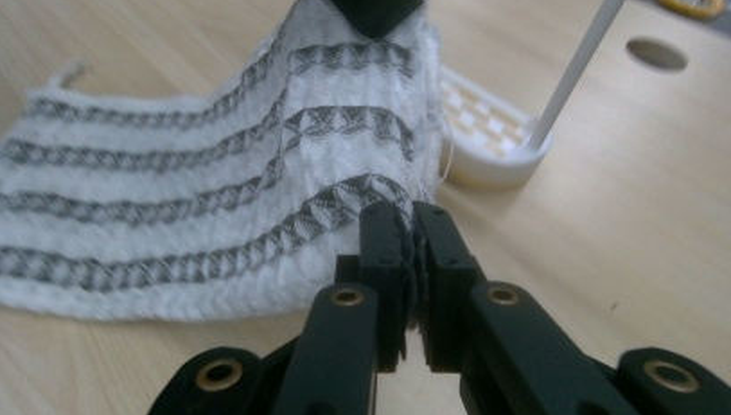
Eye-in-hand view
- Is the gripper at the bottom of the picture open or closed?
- Closed on the fabric
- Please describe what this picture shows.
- The picture shows black robotic gripper jaws holding the edge of a white cloth with dark patterned stripes above a light wooden table, with a white object and a thin upright rod nearby.
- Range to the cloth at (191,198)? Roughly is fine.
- 211 millimeters
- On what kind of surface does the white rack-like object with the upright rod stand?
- It stands on a light wooden tabletop.
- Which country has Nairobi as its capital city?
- Nairobi is the capital city of Kenya.
